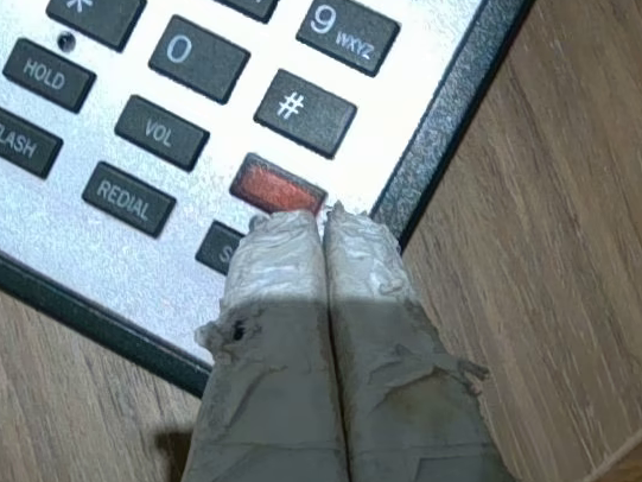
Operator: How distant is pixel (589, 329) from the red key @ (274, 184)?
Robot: roughly 7.5 cm
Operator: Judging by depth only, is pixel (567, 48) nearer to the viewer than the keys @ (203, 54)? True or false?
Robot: false
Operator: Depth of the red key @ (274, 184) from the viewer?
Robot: roughly 13.0 cm
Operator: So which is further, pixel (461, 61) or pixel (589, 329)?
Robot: pixel (589, 329)
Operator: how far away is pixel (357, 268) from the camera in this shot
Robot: roughly 10.2 cm
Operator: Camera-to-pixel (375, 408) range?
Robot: roughly 8.3 cm
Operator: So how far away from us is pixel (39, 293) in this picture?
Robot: roughly 12.9 cm
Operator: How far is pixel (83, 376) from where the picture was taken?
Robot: roughly 15.2 cm
